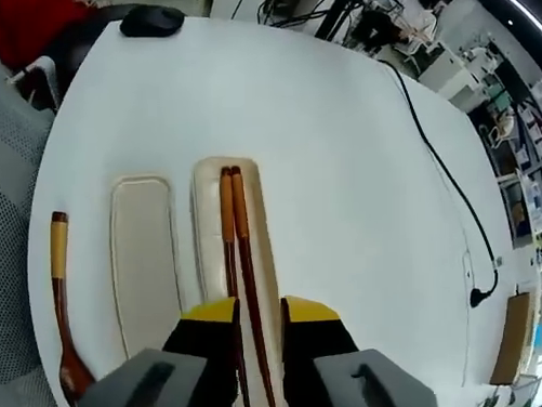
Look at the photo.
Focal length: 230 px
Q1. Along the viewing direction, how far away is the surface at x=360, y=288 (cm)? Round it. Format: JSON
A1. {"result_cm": 20}

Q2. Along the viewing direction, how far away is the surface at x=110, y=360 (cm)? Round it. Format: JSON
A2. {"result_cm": 11}

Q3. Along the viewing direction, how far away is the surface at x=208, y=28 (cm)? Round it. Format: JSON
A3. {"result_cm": 27}

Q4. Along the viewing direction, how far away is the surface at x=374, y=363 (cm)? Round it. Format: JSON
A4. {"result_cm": 6}

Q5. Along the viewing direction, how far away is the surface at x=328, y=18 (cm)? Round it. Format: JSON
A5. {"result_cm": 48}

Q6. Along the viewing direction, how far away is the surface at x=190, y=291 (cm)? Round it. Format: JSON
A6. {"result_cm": 15}

